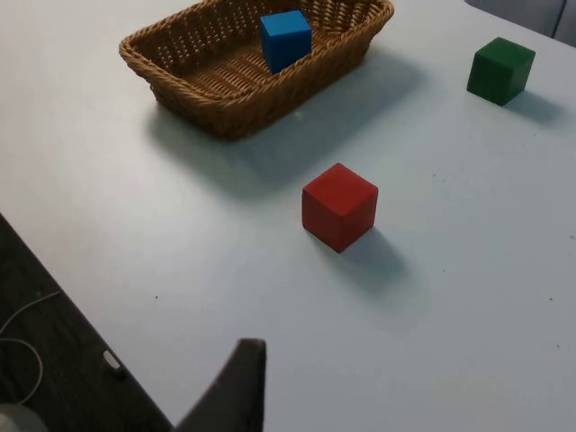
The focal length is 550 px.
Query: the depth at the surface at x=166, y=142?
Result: Approx. 61.1 cm.
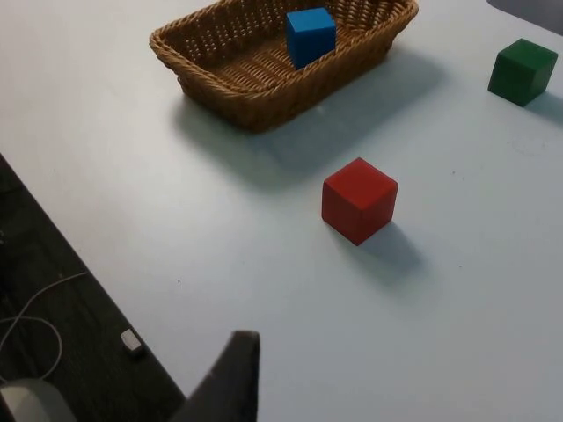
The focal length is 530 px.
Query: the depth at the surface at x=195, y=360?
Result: Approx. 42.7 cm.
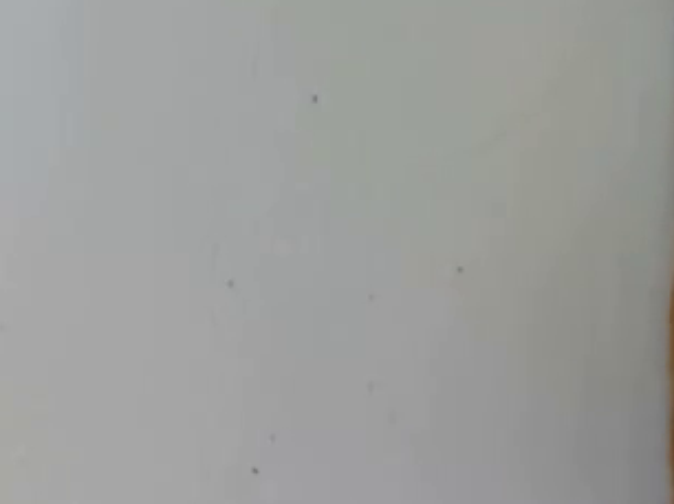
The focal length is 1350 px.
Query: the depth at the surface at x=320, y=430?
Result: Approx. 15.9 cm.
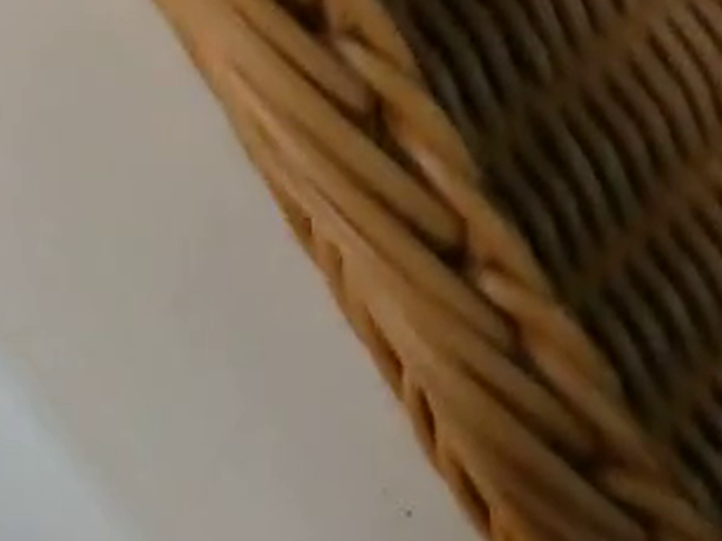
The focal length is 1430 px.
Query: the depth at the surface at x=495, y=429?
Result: Approx. 13.2 cm.
